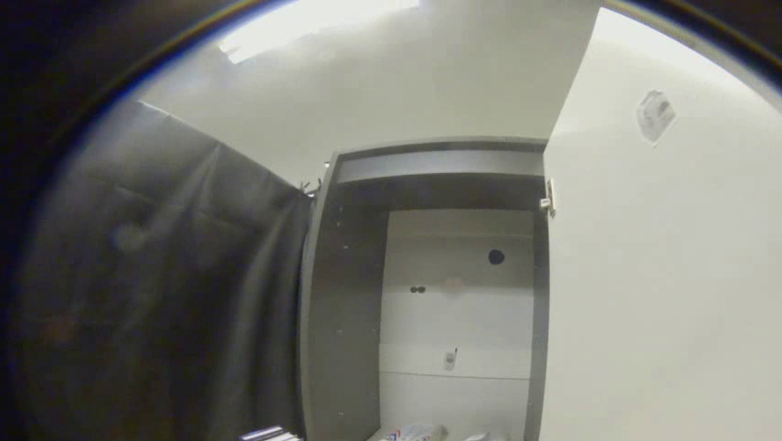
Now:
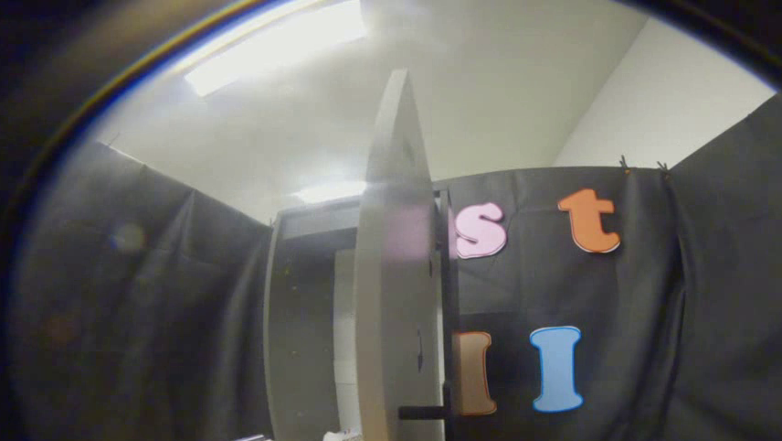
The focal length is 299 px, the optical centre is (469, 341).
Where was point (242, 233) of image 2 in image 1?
[271, 190]
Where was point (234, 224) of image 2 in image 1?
[261, 182]
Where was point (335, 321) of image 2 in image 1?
[384, 296]
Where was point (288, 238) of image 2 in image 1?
[343, 182]
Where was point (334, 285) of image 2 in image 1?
[386, 253]
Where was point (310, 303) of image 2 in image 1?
[360, 270]
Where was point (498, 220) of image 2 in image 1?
hidden
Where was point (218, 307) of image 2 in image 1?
[235, 275]
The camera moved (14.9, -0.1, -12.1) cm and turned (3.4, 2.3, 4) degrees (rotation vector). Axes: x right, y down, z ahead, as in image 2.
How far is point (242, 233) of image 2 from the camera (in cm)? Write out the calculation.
Match in image 1: (271, 190)
Lens distortion: too large to triangulate
Depth ≈ 84.4 cm
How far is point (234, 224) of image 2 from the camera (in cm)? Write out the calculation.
Match in image 1: (261, 182)
Lens distortion: too large to triangulate
Depth ≈ 79.1 cm
